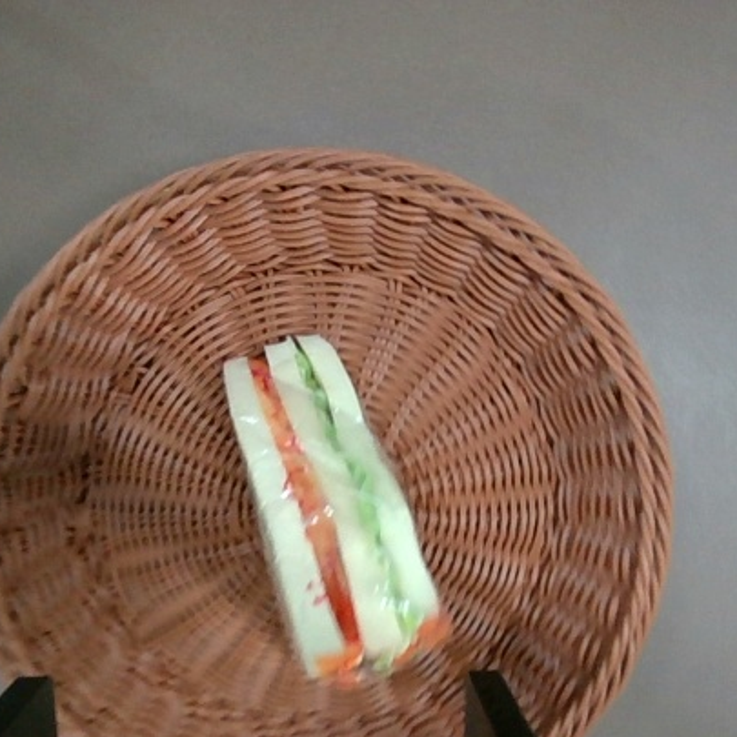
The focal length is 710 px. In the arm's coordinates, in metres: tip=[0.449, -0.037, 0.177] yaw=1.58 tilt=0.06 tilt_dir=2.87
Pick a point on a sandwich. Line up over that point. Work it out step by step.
Sandwich: at (324, 514)
Spot straight below the gripper: (313, 595)
Offset right in the image ≈ 0.004 m
Offset up in the image ≈ 0.021 m
Image right, in the arm's axes = (cos(yaw), sin(yaw)) = (cos(1.58), sin(1.58)) = (-0.009, 1.000)
Image up, in the arm's axes = (-sin(yaw), cos(yaw)) = (-1.000, -0.009)
Move = offset right * image right + offset up * image up = 0.004 * (-0.009, 1.000) + 0.021 * (-1.000, -0.009) = (-0.021, 0.004) m
Target = tip + move = (0.449, -0.037) + (-0.021, 0.004) = (0.428, -0.033) m
Length of the move = sqrt((-0.021)^2 + 0.004^2) = 0.021 m
Already lined up (within 0.02 m)? 0.021 >= 0.02, so no
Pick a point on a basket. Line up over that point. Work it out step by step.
Basket: at (133, 364)
Spot straight below the gripper: (313, 595)
Offset right in the image ≈ -0.082 m
Offset up in the image ≈ 0.073 m
Image right, in the arm's axes = (cos(yaw), sin(yaw)) = (cos(1.58), sin(1.58)) = (-0.009, 1.000)
Image up, in the arm's axes = (-sin(yaw), cos(yaw)) = (-1.000, -0.009)
Move = offset right * image right + offset up * image up = -0.082 * (-0.009, 1.000) + 0.073 * (-1.000, -0.009) = (-0.072, -0.083) m
Target = tip + move = (0.449, -0.037) + (-0.072, -0.083) = (0.377, -0.120) m
Length of the move = sqrt((-0.072)^2 + (-0.083)^2) = 0.110 m
Already lined up (within 0.02 m)? 0.110 >= 0.02, so no
